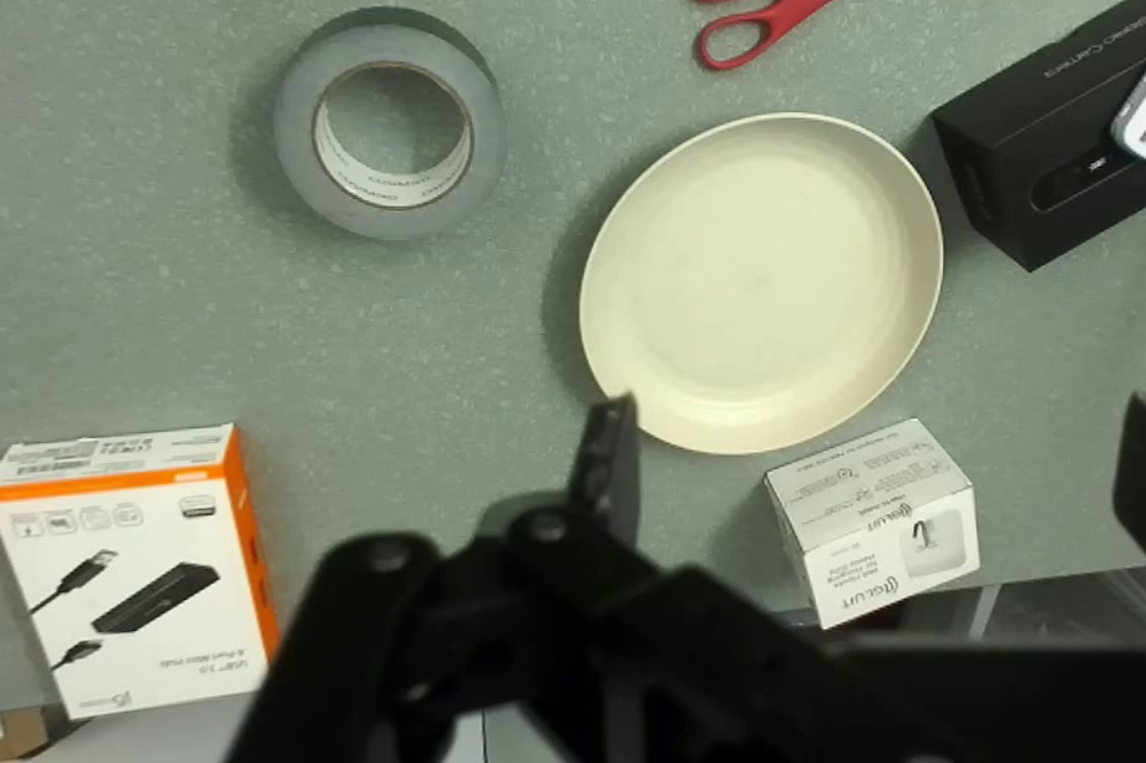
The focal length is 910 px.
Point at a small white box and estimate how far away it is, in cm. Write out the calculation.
Pixel: (875, 503)
Endpoints: (790, 552), (972, 485)
Apparent span = √((972 − 790)² + (552 − 485)²) = 194 px
Real span ≈ 14.2 cm
Depth = focal length × real span ÷ apparent span = 910 × 14.2 ÷ 194 = 66.6 cm
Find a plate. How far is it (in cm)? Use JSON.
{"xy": [764, 269], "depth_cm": 62.4}
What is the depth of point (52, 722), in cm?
67.6
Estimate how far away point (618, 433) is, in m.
0.14
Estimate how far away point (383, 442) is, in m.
0.63
